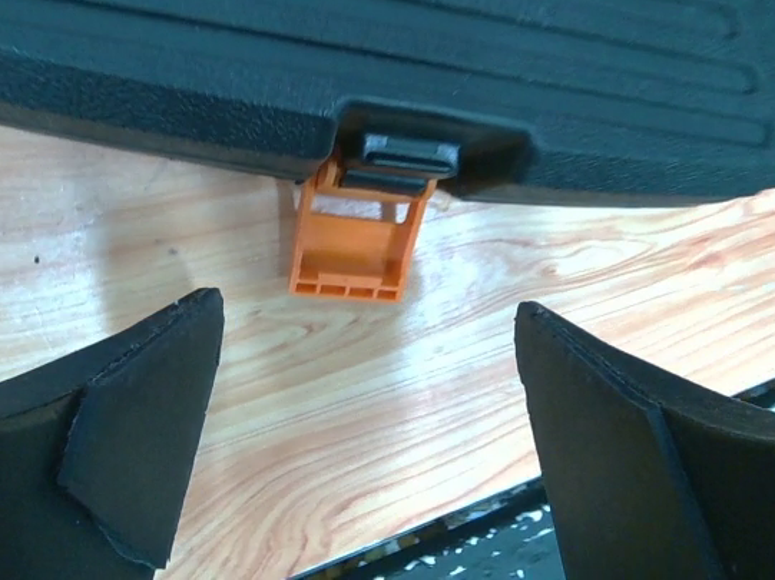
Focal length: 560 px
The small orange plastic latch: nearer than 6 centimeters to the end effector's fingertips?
Yes.
